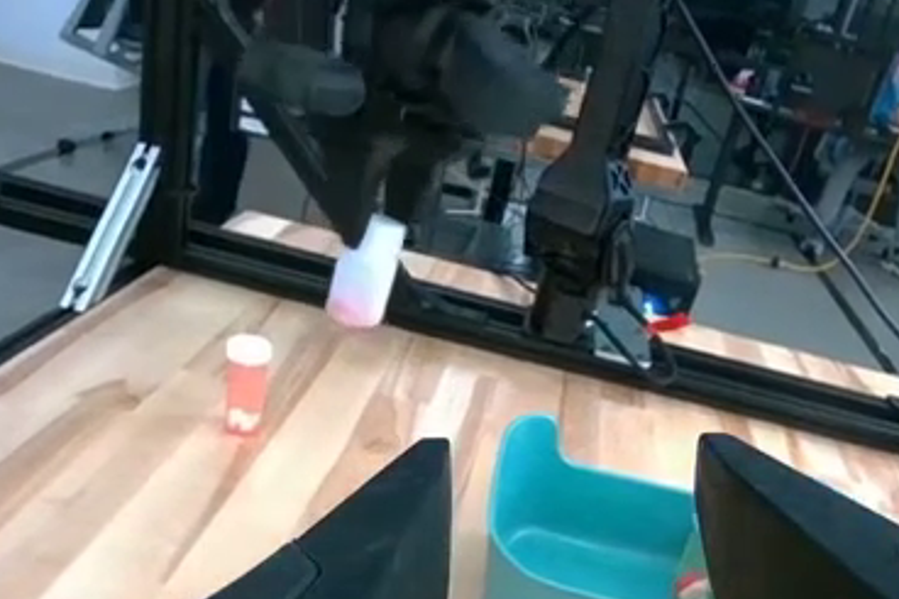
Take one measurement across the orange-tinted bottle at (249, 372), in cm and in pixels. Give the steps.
Actual size ≈ 6.6 cm
Edges: (249, 333), (249, 433)
Apparent size = 433 − 333 = 100 px
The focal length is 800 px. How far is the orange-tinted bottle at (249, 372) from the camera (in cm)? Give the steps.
Depth = focal length × actual size / apparent size = 800 × 6.6 / 100 = 52.8 cm
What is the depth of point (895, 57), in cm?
343.1
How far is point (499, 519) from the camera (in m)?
0.443
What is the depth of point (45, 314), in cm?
58.8
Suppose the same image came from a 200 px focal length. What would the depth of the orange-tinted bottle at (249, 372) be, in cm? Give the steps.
Depth = focal length × actual size / apparent size = 200 × 6.6 / 100 = 13.2 cm
